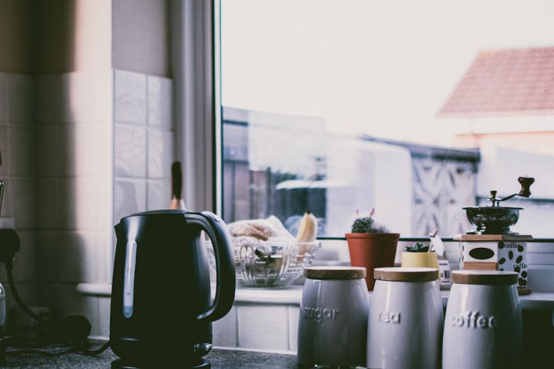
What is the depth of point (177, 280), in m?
1.374
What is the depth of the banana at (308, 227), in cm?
181.6
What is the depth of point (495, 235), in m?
1.521
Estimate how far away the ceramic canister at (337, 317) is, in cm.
140.6
